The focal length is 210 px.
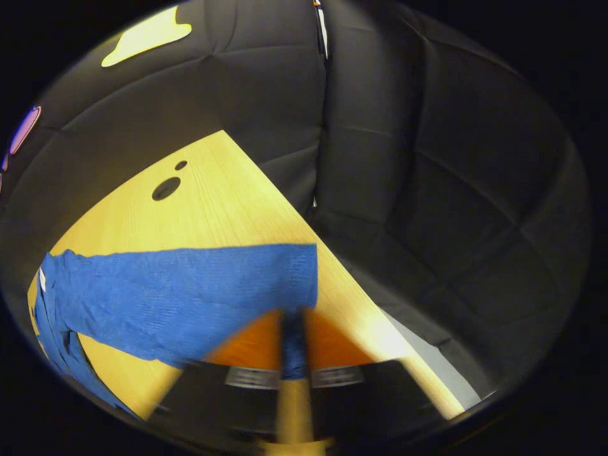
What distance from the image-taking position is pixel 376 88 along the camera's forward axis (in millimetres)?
346

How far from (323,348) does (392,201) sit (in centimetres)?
58.6

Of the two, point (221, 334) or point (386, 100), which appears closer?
point (221, 334)

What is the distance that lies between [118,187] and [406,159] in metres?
0.709

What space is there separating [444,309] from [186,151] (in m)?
0.902

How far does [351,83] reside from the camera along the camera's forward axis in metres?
0.364

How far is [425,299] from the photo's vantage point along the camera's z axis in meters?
0.597

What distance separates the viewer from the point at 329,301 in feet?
0.509

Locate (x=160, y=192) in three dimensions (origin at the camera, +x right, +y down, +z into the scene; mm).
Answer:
(-235, -68, 272)

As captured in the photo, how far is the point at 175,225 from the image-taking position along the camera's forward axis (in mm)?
223

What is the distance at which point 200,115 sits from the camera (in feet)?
1.065

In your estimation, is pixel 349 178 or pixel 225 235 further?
pixel 349 178

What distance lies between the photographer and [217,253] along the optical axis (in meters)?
0.190

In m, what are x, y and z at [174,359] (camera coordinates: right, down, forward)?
(-0.108, 0.128, 0.113)

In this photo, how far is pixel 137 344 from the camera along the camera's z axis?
115 mm

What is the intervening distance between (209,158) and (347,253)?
664 mm

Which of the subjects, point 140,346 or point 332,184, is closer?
point 140,346

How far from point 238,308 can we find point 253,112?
0.452 m

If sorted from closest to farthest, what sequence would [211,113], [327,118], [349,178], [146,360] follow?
[146,360] < [211,113] < [327,118] < [349,178]

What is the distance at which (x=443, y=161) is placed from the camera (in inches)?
14.47

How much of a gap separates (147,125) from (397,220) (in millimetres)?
730

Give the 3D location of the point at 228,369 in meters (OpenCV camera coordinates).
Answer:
(-0.028, 0.063, 0.057)

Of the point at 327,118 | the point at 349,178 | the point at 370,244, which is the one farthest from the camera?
the point at 370,244
